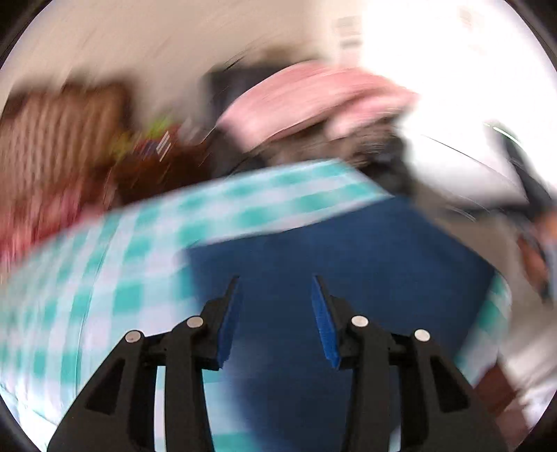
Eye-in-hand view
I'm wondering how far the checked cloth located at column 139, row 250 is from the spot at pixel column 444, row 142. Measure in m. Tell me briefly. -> Estimated: 1.063m.
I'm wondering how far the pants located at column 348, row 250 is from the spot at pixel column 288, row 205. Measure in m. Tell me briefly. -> Estimated: 0.172m.
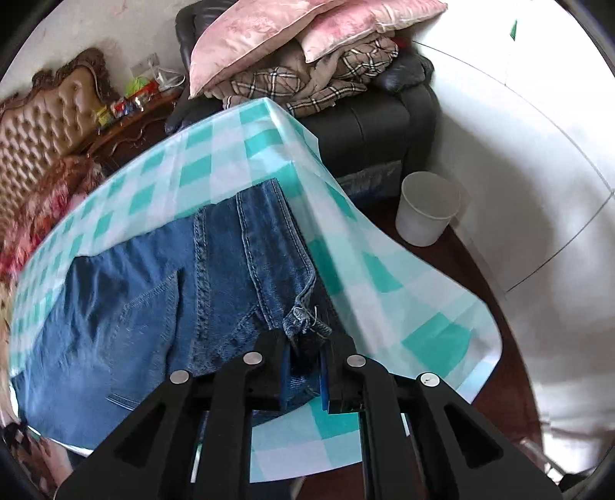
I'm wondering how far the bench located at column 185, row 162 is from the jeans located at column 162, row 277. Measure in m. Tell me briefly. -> Estimated: 0.241m.
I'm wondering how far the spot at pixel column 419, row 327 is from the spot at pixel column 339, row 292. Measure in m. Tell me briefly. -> Estimated: 0.090m.
